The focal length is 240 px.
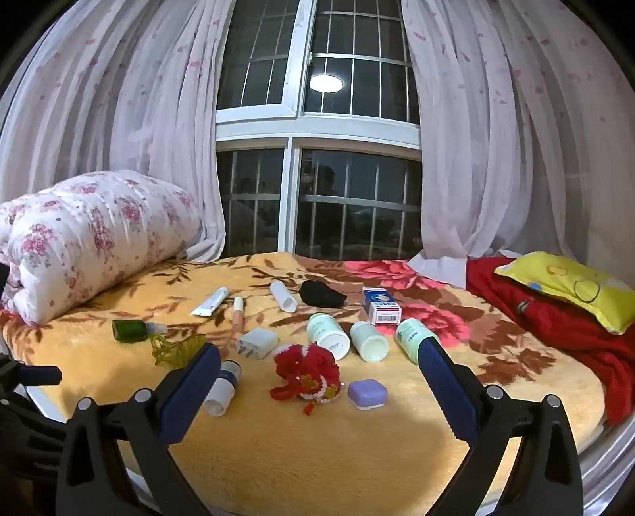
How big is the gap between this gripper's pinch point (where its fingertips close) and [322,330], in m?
0.19

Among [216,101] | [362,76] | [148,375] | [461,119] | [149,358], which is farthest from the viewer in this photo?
[362,76]

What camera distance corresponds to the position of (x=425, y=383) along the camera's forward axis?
0.24 m

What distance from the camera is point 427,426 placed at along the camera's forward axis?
15.9 centimetres

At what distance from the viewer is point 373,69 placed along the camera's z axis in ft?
2.29

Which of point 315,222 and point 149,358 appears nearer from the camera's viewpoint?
point 149,358

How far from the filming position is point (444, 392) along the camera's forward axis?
0.08 meters

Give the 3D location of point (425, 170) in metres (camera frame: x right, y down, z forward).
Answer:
(0.298, -0.296, 0.597)

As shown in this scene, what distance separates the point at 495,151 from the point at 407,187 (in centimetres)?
36.2

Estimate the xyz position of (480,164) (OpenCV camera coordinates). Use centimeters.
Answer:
(50.0, -34.7, 58.4)

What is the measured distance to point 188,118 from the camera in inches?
24.04

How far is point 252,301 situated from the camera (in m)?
0.46

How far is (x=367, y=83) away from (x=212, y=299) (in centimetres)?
92.7

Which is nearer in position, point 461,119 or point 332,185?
point 461,119

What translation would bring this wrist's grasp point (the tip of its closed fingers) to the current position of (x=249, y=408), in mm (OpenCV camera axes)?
(-60, 74, 48)

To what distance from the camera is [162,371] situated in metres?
0.21

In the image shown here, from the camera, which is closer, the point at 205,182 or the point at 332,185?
the point at 205,182

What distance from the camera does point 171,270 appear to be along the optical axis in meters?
0.58

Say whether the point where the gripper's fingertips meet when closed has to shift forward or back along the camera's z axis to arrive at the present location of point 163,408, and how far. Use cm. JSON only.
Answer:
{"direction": "back", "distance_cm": 7.1}

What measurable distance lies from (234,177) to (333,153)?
0.38 meters

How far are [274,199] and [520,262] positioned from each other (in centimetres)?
81.5

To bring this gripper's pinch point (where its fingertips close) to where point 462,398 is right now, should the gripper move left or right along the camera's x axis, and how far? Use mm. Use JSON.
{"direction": "right", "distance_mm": 48}

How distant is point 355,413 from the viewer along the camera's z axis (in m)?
0.18

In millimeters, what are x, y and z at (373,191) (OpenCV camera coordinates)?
(193, -303, 826)

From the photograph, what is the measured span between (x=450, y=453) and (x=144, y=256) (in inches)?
26.25

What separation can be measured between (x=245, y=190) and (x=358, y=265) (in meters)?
0.50

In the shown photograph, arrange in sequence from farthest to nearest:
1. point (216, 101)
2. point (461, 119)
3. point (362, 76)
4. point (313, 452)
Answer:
point (362, 76), point (216, 101), point (461, 119), point (313, 452)
